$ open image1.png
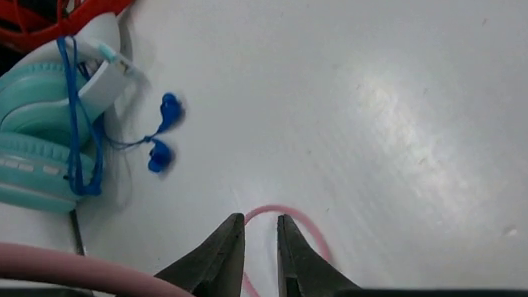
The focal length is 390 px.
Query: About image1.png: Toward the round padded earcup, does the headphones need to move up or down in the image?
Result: up
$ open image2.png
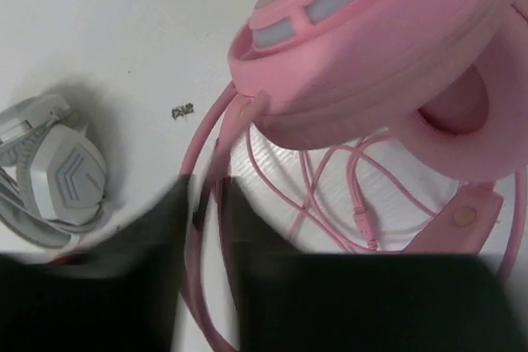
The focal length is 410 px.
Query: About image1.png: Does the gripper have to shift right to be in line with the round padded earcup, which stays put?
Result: no
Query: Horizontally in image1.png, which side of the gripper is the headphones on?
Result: left
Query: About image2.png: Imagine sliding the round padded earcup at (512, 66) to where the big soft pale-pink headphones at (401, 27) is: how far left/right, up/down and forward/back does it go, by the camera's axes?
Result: left: 6.6 cm; up: 0.4 cm; back: 4.4 cm
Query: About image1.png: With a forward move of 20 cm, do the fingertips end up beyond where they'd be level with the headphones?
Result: yes
